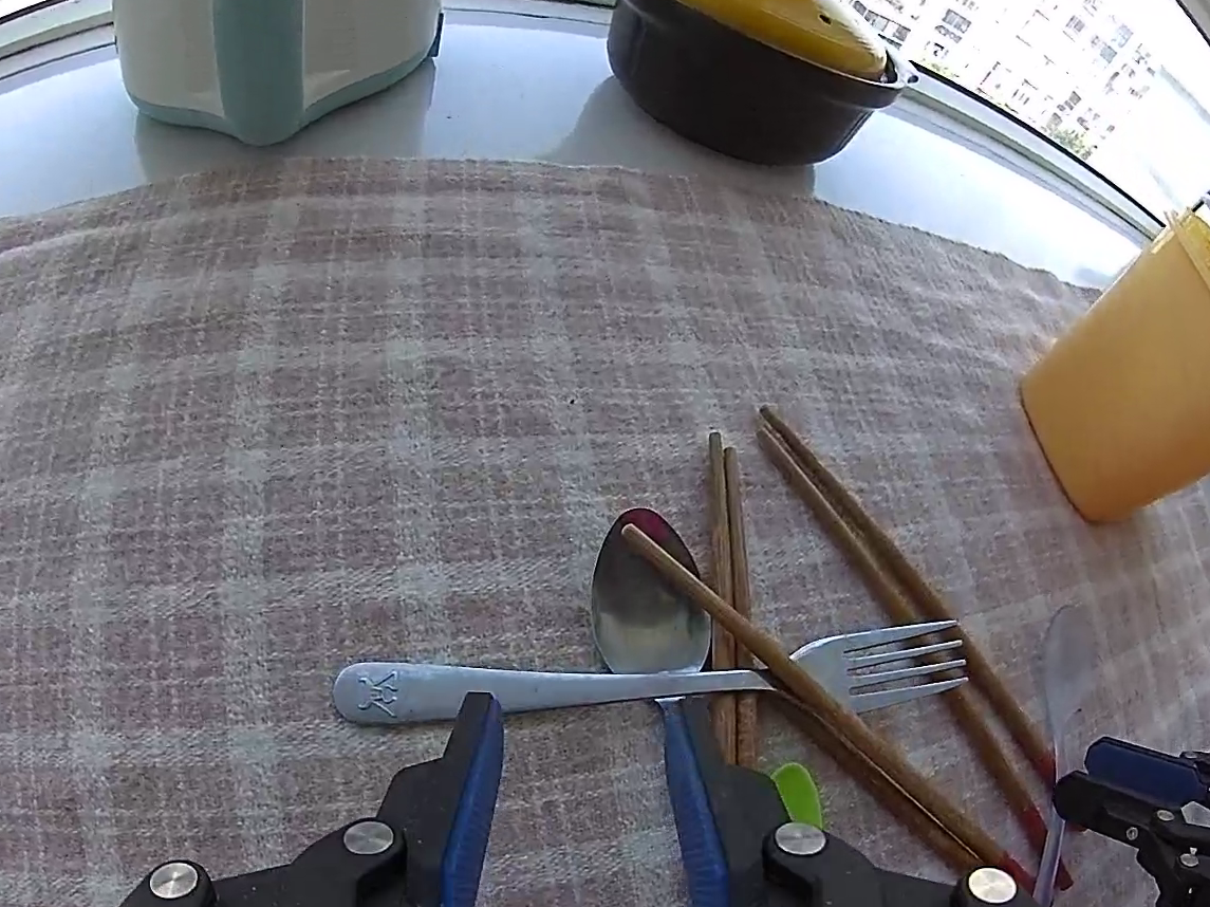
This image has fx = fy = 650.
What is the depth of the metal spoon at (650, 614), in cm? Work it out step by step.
Physical size ~ 4.5 cm
Edge pixels: (643, 509), (655, 672)
Size in pixels = sqrt((655 - 643)**2 + (672 - 509)**2) = 163 px
Distance = focal length * physical size / size in pixels = 650 * 4.5 / 163 = 17.9 cm
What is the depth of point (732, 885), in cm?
6.9
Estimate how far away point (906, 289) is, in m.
0.281
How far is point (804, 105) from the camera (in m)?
0.246
